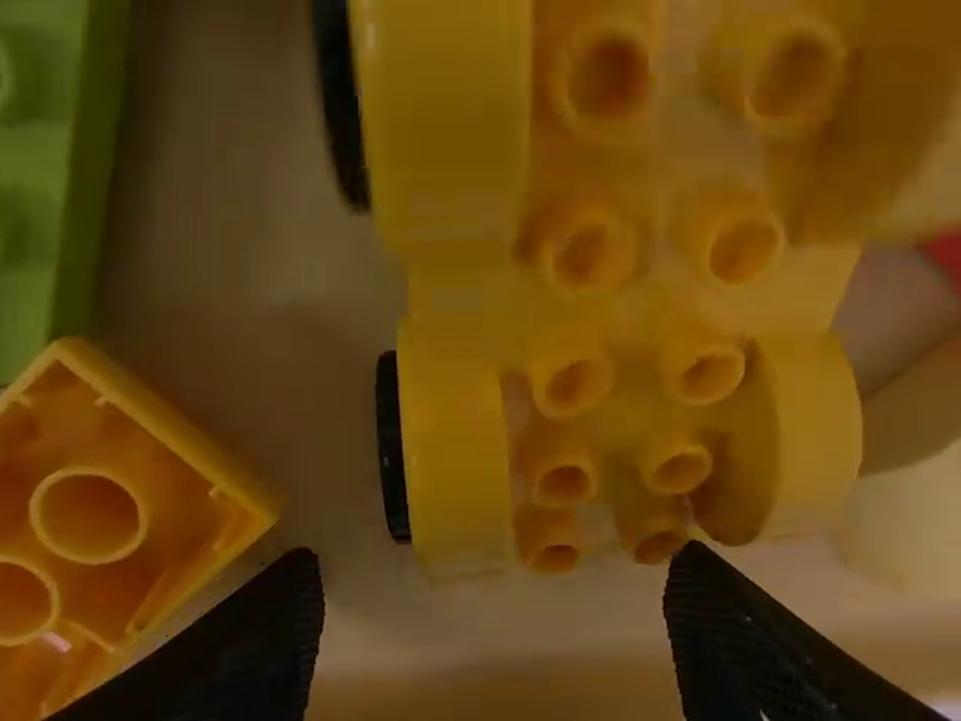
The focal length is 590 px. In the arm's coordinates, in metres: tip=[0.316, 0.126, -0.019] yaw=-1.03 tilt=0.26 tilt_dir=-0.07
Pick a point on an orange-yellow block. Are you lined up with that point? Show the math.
Orange-yellow block: at (90, 512)
Where the gripper would land: (487, 543)
Gap right in the picture ≈ -0.052 m
Gap up in the picture ≈ 0.022 m
Picture right, in the arm's axes = (cos(yaw), sin(yaw)) = (cos(-1.03), sin(-1.03)) = (0.515, -0.857)
Picture up, in the arm's axes = (-sin(yaw), cos(yaw)) = (0.857, 0.515)
Move = gap right × picture right + gap up × picture up = -0.052 × (0.515, -0.857) + 0.022 × (0.857, 0.515) = (-0.008, 0.056) m
Goal = tip + move = (0.316, 0.126) + (-0.008, 0.056) = (0.308, 0.182) m
Length of the move = √((-0.008)² + 0.056²) = 0.057 m
Lined up (within 0.02 m)? 0.057 ≥ 0.02, so no
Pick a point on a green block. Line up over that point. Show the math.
Green block: at (53, 167)
Where the gripper would land: (487, 543)
Gap right in the picture ≈ -0.052 m
Gap up in the picture ≈ 0.063 m
Picture right, in the arm's axes = (cos(yaw), sin(yaw)) = (cos(-1.03), sin(-1.03)) = (0.515, -0.857)
Picture up, in the arm's axes = (-sin(yaw), cos(yaw)) = (0.857, 0.515)
Move = gap right × picture right + gap up × picture up = -0.052 × (0.515, -0.857) + 0.063 × (0.857, 0.515) = (0.027, 0.077) m
Goal = tip + move = (0.316, 0.126) + (0.027, 0.077) = (0.343, 0.203) m
Length of the move = √(0.027² + 0.077²) = 0.082 m
Lined up to begin with (within 0.02 m)? 0.082 ≥ 0.02, so no
